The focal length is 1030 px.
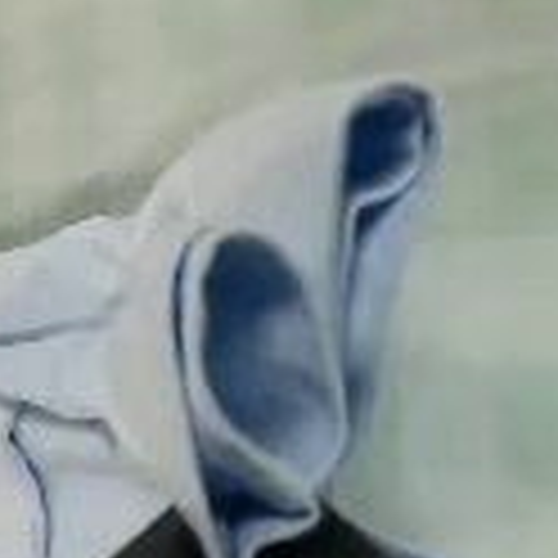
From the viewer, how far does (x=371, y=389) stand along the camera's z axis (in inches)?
14.51

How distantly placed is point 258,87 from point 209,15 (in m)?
0.040

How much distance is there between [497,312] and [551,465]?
0.051 meters

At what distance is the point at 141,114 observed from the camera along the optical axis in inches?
17.35

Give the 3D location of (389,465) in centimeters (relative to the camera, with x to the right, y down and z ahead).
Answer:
(3.9, 6.6, 36.6)

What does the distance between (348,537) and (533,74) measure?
0.199 metres

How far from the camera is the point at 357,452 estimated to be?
375 mm

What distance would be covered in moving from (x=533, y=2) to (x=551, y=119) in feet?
0.116

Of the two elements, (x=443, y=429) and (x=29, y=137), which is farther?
(x=29, y=137)

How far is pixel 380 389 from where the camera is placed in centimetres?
36.6

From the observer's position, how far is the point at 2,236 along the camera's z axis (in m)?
0.521

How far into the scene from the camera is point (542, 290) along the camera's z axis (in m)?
0.322

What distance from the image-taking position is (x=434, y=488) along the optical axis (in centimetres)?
35.4

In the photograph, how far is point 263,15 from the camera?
38.8cm

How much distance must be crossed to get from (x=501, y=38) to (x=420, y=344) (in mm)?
103

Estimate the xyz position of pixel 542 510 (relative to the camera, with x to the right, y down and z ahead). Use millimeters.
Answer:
(83, 73, 328)

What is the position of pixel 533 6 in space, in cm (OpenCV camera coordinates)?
(7.6, -8.2, 31.4)

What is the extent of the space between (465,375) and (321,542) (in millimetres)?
193

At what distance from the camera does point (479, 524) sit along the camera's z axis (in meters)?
0.344

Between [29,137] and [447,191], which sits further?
[29,137]
